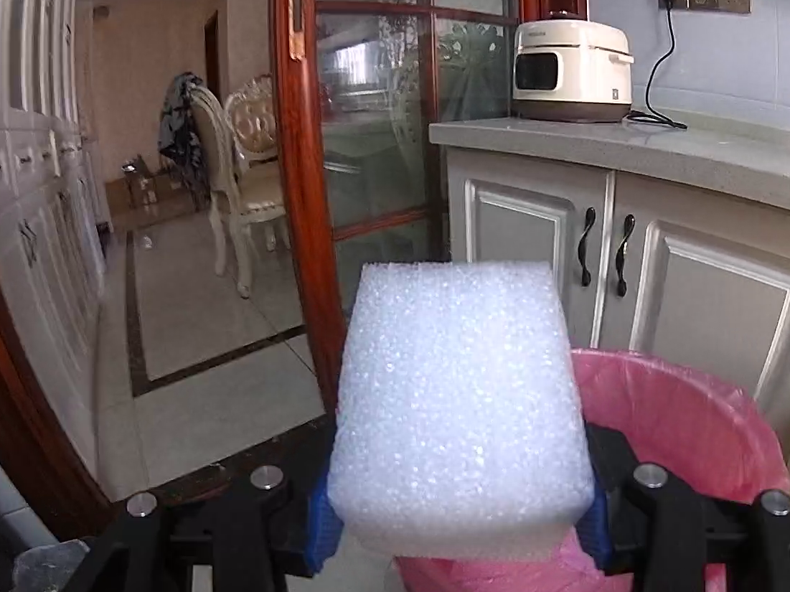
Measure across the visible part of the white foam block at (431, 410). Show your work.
Real size ≈ 5.3 cm
Opposite edges: (337, 410), (580, 410)
Apparent size = 580 − 337 = 243 px
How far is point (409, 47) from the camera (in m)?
0.90
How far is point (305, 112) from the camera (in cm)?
74.9
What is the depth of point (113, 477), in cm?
89.4
